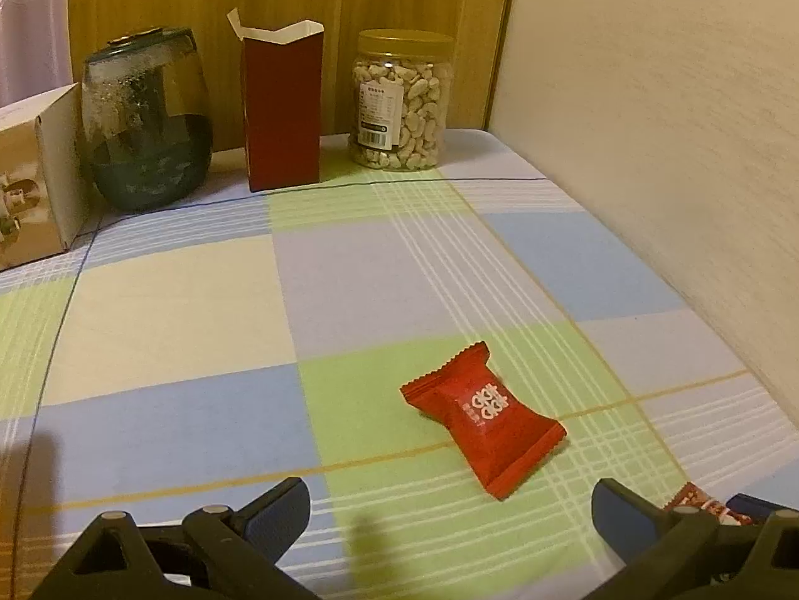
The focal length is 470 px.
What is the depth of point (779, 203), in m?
0.24
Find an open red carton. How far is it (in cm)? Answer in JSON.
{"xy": [284, 114], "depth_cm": 33.6}
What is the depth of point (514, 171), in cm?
47.0
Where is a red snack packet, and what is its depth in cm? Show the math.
Position in the image: (486, 428)
Endpoints: (440, 368), (535, 469)
Size in pixels = √((535 − 440)² + (469 − 368)²) = 139 px
Actual size ≈ 6.5 cm
Depth = focal length × actual size ÷ size in pixels = 470 × 6.5 ÷ 139 = 22.0 cm
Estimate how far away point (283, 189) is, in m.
0.39
